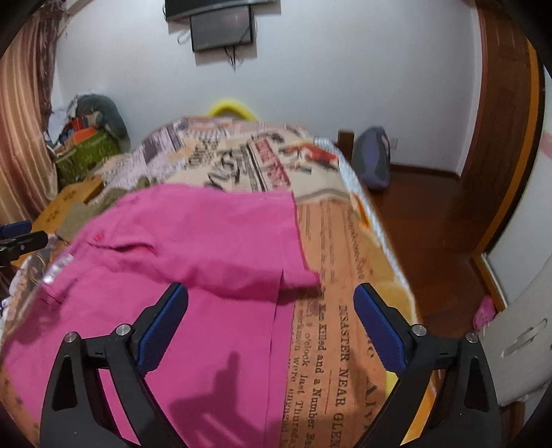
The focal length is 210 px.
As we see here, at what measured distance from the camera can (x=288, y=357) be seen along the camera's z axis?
0.538ft

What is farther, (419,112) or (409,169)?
(409,169)

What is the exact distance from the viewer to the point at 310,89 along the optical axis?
119.3cm

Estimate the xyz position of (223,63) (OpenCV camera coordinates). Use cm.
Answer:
(-30.7, -109.9, 107.7)

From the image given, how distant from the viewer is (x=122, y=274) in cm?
20.4

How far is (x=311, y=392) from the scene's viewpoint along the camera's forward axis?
0.140 meters

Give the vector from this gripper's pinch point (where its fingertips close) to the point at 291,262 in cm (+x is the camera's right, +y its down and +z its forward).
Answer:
(2.5, 0.3, 11.7)

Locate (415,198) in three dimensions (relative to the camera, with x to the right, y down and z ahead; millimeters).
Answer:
(1062, -221, 1283)

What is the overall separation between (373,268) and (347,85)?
4.631ft

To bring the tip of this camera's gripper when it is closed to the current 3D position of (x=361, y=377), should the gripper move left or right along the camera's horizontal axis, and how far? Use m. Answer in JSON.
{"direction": "right", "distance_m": 0.084}

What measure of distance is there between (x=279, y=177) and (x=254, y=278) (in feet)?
0.908

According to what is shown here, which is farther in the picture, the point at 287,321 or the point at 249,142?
the point at 249,142

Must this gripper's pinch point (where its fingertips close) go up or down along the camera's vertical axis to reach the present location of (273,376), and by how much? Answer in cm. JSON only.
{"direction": "down", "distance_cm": 8.8}

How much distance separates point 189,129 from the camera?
2.103 ft

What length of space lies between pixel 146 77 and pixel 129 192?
1.286 meters

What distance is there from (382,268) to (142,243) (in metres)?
0.330

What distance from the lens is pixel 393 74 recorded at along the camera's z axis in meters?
1.026

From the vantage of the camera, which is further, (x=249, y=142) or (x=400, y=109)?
(x=400, y=109)

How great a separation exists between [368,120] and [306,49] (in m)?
0.673

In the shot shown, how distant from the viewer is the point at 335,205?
0.340m

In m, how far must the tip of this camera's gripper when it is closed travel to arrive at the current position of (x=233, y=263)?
0.085

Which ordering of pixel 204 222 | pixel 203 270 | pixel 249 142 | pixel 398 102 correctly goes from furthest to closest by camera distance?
pixel 398 102 > pixel 249 142 > pixel 204 222 > pixel 203 270

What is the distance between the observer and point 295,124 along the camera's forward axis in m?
1.373

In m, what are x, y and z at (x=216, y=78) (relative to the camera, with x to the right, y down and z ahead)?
(-0.358, -1.019, 1.152)

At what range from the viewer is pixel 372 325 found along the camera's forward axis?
0.082 meters

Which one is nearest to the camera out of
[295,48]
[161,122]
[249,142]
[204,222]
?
[204,222]

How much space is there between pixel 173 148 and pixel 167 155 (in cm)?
2.7
